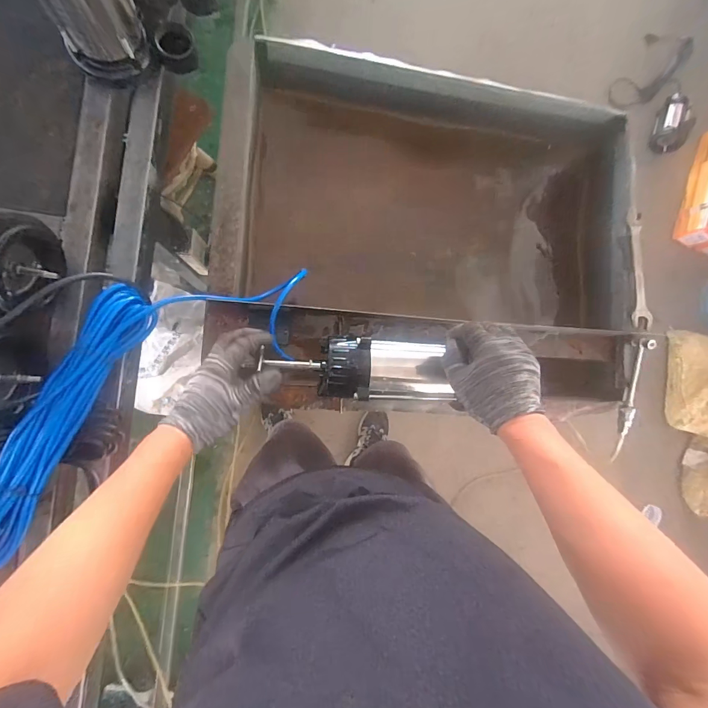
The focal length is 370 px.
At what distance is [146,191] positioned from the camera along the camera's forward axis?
21.65 inches

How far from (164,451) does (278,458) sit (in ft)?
0.694

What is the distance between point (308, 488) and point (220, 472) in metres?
0.945

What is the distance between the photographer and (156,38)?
0.506m

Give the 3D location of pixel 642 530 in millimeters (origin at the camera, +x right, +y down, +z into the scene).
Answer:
(259, 158, 338)

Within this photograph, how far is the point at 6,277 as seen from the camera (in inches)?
17.16

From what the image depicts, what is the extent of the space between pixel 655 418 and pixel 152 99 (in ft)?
6.556

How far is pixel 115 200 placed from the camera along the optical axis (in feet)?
1.779

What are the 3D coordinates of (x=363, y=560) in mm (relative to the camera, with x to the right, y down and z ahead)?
(8, 172, 313)

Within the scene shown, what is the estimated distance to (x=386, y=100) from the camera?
73.7 cm

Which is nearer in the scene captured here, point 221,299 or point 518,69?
point 221,299

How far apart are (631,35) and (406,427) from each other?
1.852 m

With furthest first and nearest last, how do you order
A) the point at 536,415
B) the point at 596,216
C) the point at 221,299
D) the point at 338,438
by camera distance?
1. the point at 338,438
2. the point at 596,216
3. the point at 221,299
4. the point at 536,415

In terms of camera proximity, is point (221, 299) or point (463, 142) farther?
point (463, 142)

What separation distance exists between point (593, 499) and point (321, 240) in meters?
0.678

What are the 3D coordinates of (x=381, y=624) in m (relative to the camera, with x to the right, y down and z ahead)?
(0.018, 0.176, 0.246)

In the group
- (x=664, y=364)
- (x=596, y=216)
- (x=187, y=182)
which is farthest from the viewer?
(x=664, y=364)

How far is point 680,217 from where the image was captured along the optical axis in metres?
1.555

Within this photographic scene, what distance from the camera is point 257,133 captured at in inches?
26.26

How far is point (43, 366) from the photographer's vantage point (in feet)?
1.657

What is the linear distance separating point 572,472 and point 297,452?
0.383 m

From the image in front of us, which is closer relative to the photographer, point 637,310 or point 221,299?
point 221,299

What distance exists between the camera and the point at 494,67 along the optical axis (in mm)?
1682
